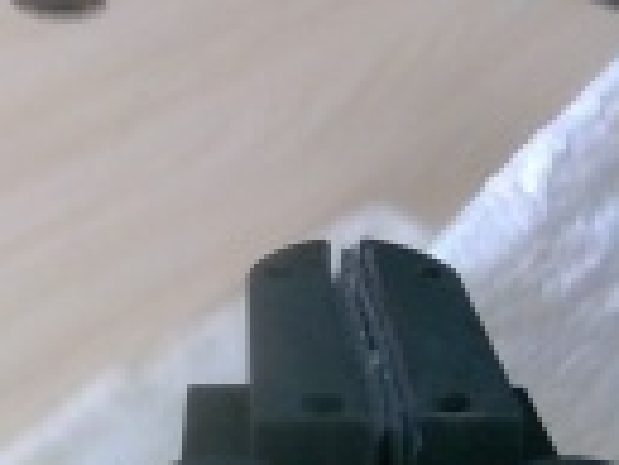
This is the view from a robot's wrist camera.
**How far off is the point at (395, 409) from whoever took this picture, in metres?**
About 0.084 metres from the camera.

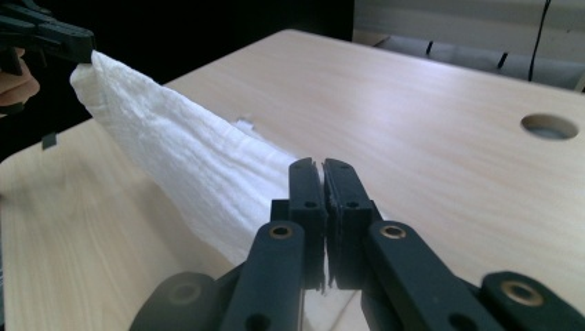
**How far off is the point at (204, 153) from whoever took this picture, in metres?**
About 0.185 metres from the camera.

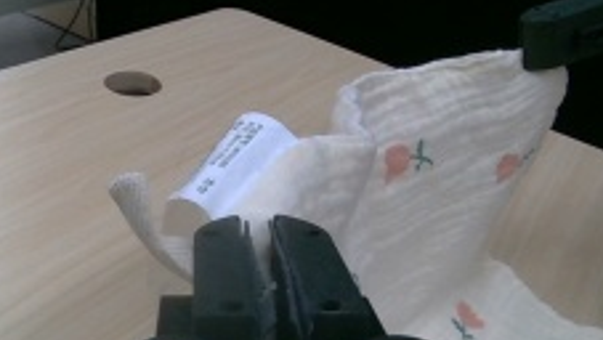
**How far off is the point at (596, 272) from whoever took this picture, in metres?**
About 0.403 metres from the camera.

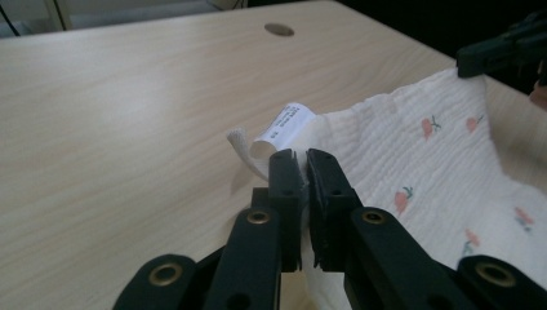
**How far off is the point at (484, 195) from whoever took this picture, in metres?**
About 0.257 metres from the camera.

